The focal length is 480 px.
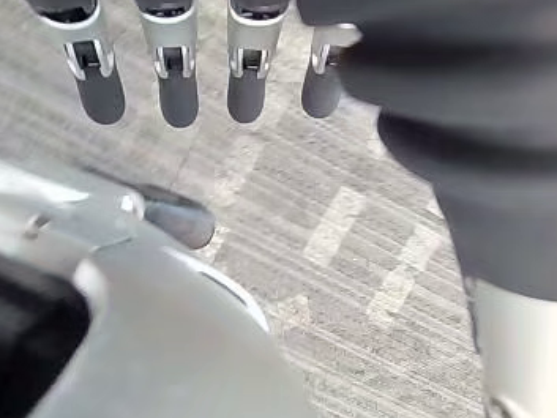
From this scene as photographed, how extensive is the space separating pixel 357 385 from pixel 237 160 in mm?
344

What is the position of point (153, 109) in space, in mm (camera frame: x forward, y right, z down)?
(586, -158, -126)

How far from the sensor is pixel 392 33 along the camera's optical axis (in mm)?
62

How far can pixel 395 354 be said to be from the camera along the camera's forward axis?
0.674 m

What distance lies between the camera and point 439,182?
71 mm

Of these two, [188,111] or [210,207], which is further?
[210,207]

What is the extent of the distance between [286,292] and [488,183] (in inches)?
23.08

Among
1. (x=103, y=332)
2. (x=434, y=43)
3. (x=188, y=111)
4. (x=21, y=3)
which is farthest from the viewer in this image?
(x=21, y=3)

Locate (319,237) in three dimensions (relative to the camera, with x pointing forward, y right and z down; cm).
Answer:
(63.5, 5.2, 3.6)

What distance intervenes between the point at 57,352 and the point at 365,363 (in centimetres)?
58.8

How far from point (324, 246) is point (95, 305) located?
498 mm

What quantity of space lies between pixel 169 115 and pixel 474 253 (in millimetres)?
153

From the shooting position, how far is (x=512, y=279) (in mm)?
75

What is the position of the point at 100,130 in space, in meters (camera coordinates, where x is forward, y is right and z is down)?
(0.584, -0.226, -0.100)

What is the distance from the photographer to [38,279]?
0.157 m

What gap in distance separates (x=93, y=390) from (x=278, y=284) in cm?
52.2

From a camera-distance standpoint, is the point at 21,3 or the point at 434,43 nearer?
the point at 434,43

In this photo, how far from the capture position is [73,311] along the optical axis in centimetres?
15.1

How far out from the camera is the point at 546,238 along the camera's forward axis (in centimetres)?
6.6

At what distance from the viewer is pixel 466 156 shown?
2.55 inches

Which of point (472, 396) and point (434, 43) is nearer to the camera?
point (434, 43)

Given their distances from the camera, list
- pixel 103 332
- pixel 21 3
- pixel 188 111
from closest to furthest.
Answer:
pixel 103 332 < pixel 188 111 < pixel 21 3

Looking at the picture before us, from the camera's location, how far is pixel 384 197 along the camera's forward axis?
0.641 metres
